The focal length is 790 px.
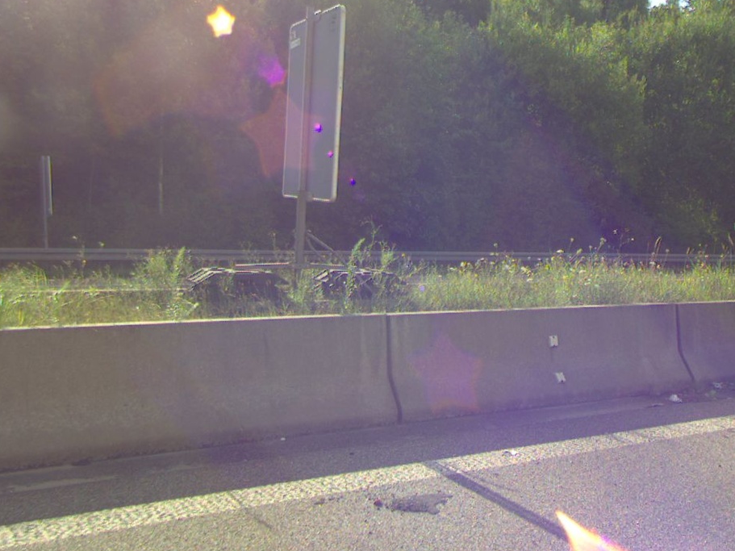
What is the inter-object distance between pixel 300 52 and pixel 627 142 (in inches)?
1371

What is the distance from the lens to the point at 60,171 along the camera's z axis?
28882 mm

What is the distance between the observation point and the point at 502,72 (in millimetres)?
34102

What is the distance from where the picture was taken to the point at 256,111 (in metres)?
27.7

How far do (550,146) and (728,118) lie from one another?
36.4 ft

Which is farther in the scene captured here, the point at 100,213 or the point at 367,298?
the point at 100,213

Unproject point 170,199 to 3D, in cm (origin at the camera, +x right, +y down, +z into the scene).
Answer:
(-655, -244, 2659)

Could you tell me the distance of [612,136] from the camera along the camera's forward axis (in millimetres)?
36036

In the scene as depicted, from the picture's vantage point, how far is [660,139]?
3984 centimetres

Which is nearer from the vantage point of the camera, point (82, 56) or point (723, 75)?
point (82, 56)

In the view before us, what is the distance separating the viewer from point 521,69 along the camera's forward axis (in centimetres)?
3493

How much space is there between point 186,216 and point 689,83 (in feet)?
85.3

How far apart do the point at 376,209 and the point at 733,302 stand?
73.0 feet

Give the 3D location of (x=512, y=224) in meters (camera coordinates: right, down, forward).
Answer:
(6.43, -2.17, 34.90)

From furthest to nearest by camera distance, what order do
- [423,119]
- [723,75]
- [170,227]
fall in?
[723,75]
[423,119]
[170,227]

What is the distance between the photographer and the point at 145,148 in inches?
1088

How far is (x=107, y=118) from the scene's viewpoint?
83.1 feet

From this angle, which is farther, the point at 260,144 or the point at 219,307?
the point at 260,144

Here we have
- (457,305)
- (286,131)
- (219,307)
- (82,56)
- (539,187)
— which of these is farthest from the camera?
(539,187)

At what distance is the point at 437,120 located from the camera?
106 feet

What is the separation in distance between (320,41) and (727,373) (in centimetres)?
537

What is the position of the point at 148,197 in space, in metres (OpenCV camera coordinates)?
(-7.85, -2.73, 28.68)

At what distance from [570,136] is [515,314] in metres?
31.3
